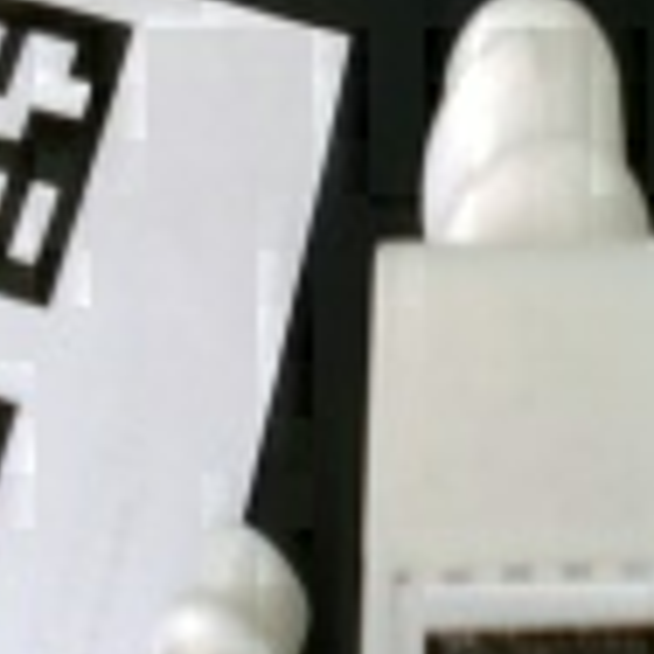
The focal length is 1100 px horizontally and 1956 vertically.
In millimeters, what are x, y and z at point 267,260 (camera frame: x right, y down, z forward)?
(-12, -8, 233)

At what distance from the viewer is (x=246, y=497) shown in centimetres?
21.4

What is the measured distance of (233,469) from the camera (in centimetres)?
21.6

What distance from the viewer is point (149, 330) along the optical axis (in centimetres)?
23.1

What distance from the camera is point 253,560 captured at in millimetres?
183

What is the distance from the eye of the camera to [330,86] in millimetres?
248

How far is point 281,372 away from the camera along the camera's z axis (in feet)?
0.733

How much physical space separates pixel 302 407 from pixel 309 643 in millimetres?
30

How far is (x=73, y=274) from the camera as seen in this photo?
0.782ft

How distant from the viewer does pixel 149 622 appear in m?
0.207

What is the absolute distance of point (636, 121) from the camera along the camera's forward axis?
23.5cm

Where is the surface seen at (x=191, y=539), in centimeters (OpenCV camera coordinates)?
(-2.5, 2.3, 21.2)

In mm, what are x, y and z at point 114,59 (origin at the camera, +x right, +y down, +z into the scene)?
(-47, -34, 259)

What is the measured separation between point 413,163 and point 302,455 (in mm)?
47

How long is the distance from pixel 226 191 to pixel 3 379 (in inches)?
1.92
